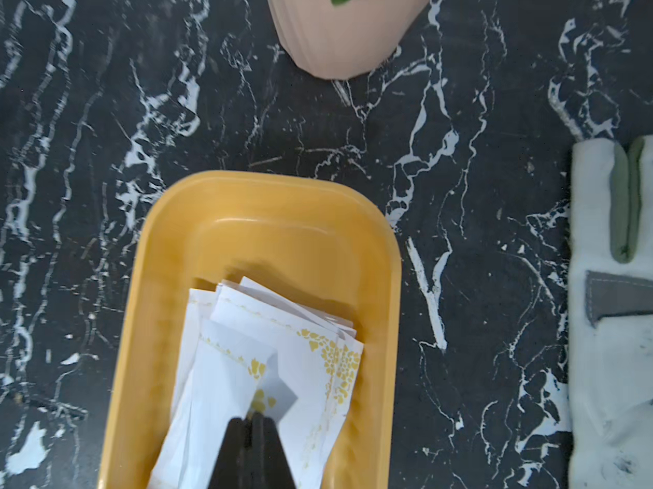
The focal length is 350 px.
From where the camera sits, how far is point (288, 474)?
0.239ft

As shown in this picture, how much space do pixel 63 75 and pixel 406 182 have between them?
320mm

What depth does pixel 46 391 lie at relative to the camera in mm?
243

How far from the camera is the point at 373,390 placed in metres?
0.23

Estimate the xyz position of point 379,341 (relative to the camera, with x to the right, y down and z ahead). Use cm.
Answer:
(3.0, 5.7, 23.0)

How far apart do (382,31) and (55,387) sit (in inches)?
13.60

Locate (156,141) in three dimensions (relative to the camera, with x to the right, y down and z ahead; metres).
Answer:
(-0.149, -0.084, 0.279)

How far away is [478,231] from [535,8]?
18.6cm

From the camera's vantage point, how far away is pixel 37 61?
0.28 metres

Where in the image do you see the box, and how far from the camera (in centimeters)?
(149,271), 20.7 centimeters

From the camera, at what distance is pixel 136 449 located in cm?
20.0

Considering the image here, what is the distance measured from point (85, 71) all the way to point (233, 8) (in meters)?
0.15

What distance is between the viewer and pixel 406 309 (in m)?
0.28

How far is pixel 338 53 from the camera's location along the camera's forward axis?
0.840ft

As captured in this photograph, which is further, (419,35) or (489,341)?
(419,35)

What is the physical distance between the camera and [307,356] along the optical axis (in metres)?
0.24

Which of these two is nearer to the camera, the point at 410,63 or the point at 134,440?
the point at 134,440

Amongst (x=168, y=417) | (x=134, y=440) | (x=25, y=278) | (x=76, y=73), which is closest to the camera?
(x=134, y=440)
